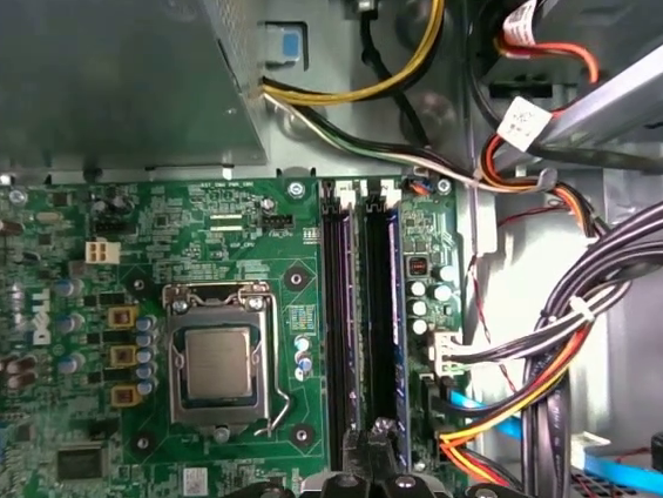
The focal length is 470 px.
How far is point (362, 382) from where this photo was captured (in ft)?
0.722

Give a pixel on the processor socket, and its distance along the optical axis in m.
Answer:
[217, 368], 0.216 m

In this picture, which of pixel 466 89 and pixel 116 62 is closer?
pixel 116 62

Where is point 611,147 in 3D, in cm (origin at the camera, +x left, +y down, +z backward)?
(-10.6, -3.8, -17.4)

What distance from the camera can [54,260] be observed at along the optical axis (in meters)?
0.222

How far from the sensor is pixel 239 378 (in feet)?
0.709

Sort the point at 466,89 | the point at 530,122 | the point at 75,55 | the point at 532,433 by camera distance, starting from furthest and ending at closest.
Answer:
the point at 466,89, the point at 532,433, the point at 530,122, the point at 75,55

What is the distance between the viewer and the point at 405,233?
22.9cm

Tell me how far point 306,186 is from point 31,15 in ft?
0.457

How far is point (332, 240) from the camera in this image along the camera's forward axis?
224 millimetres

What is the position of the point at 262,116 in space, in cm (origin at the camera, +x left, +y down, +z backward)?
(3.1, -5.8, -20.9)

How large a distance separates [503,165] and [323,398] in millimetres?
137

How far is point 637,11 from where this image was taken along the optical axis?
0.175m

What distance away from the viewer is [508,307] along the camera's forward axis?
0.243m

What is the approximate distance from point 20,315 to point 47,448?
0.064m

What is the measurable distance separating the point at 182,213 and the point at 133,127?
2.29 inches

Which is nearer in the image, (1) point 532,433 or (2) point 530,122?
(2) point 530,122

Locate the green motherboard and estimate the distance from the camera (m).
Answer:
(82, 236), 0.224 m

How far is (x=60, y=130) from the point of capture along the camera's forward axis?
0.178m
